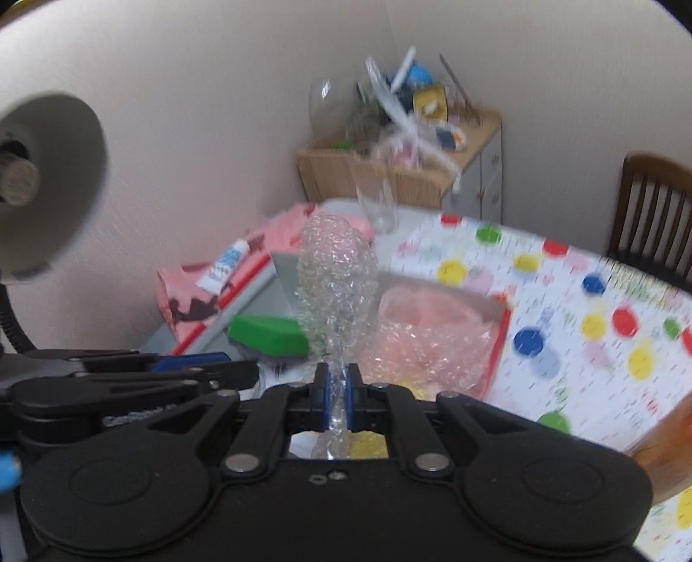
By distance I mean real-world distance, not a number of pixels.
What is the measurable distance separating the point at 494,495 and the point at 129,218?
23.61 inches

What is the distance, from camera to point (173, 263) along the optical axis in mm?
560

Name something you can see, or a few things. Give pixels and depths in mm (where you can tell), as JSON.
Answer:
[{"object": "polka-dot tablecloth", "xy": [584, 329], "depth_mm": 313}, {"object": "pink plastic bag", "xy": [433, 320], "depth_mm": 256}, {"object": "lamp shade", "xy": [43, 182]}]

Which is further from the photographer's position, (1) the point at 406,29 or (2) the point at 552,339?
(1) the point at 406,29

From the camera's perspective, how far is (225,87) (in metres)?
0.519

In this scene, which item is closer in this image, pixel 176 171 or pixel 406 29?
pixel 176 171

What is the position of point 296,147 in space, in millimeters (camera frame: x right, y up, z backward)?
(-101, 353, -712)

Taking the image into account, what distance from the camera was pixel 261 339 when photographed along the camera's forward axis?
0.283 m

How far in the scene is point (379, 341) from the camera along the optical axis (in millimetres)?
266

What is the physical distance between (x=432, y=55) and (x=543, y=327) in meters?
0.984

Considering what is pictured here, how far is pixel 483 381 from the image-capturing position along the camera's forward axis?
205mm

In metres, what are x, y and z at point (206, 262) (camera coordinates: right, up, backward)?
(-0.257, 0.061, -0.588)

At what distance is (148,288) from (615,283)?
0.783m

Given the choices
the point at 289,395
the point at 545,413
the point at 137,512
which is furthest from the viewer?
the point at 545,413

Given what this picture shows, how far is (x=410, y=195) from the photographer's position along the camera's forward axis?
584mm

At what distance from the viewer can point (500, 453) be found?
5.5cm

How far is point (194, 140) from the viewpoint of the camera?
0.515m

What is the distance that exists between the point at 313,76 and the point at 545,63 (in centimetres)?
70.3
